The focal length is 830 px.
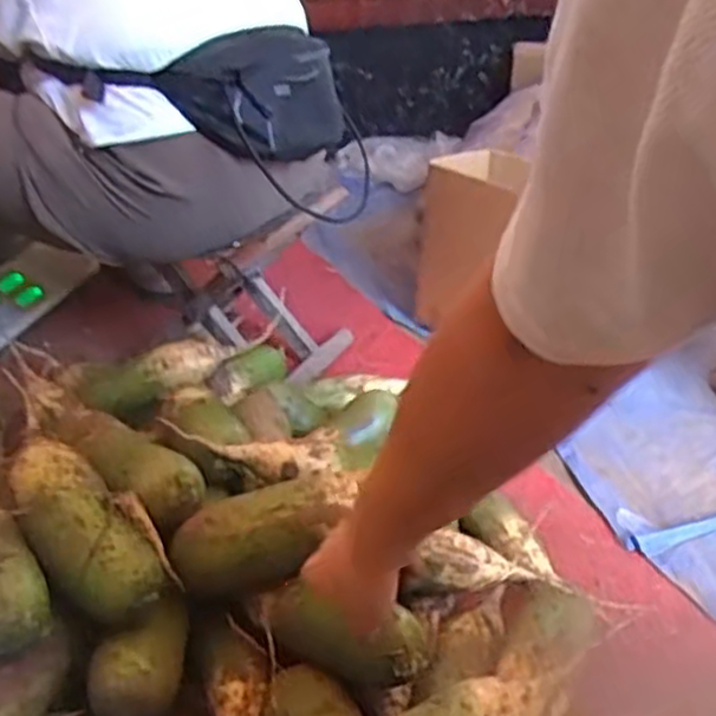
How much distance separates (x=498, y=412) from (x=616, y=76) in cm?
23.1

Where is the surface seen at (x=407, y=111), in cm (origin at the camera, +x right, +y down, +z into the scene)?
(12.8, -64.5, 213.3)

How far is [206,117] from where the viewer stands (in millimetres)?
891

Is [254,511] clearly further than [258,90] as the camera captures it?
No

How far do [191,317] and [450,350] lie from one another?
751 millimetres

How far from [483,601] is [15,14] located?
0.757 metres

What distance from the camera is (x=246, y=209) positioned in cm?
97.1

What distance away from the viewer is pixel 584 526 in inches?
35.89

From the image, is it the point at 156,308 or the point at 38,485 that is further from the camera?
the point at 156,308

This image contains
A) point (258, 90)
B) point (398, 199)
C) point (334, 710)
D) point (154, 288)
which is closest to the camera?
point (334, 710)

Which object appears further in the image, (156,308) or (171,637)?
(156,308)

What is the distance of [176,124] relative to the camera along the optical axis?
89.4cm

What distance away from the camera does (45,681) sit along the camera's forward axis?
63.3 centimetres

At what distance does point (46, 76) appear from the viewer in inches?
35.14

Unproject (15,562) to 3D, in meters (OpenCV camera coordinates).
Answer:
(-0.248, 0.148, 0.623)

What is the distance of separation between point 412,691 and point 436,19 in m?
1.851

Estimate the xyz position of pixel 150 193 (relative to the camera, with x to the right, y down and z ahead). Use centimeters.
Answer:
(-22.0, -17.6, 88.3)

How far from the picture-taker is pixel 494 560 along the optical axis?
2.435 ft

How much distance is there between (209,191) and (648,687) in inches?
25.56

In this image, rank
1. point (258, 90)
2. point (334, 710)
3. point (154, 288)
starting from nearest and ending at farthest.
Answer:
point (334, 710), point (258, 90), point (154, 288)

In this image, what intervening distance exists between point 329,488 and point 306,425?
27.4 cm

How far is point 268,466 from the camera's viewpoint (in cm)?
75.5

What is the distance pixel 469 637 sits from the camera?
71.7 centimetres
